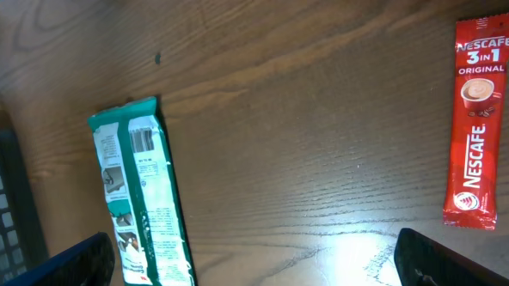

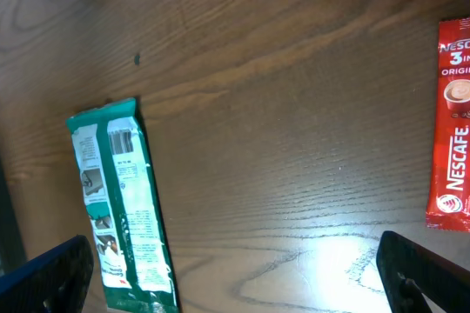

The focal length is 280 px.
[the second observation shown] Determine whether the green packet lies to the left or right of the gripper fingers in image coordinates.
left
